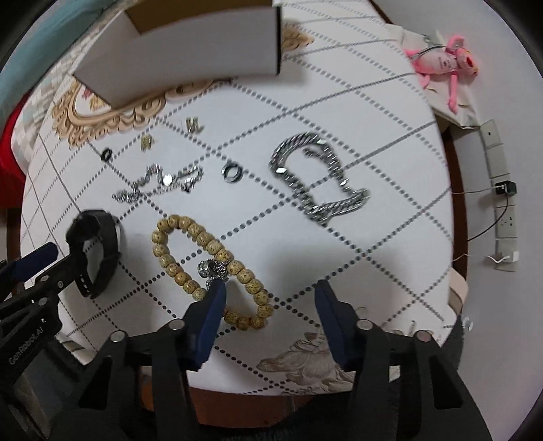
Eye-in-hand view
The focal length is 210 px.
**What's the depth to the spot at x=108, y=257? A rough figure will do.**
5 in

**Work out how far the spot at x=268, y=187 is from the camera's viewpoint. A rough figure will do.**
5 in

**Tell me how far into the scene the spot at x=381, y=213 sits, measured from the camera. A rough figure will do.**
5 in

